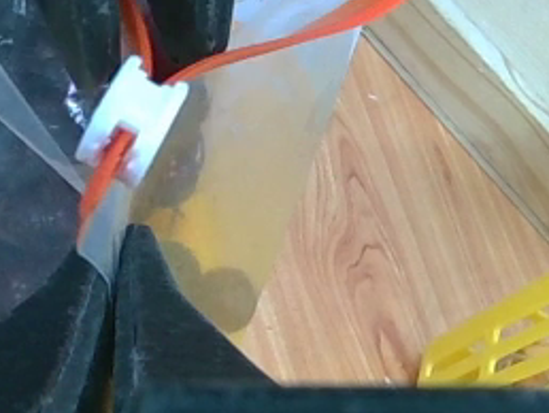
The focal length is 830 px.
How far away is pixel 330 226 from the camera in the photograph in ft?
1.443

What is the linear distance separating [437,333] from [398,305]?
0.026 meters

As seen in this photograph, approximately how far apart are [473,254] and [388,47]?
0.128m

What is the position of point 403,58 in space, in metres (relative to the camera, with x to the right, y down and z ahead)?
(0.075, -0.088, 0.498)

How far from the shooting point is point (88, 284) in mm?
110

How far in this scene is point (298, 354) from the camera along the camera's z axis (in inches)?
15.87

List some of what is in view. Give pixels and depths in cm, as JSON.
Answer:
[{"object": "white slider", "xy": [128, 113], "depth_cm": 11.8}]

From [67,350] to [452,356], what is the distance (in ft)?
1.092

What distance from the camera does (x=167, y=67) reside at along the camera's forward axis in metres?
0.127

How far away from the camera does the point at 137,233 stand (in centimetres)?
13.6

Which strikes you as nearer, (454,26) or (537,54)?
(454,26)

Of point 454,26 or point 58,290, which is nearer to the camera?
point 58,290

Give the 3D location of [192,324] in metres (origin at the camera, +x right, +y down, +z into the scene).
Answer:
(-0.010, 0.014, 0.098)

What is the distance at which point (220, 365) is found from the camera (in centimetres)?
8.6

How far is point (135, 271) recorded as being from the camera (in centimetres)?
11.6

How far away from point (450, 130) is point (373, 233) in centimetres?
9.7

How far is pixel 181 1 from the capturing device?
11.8 centimetres
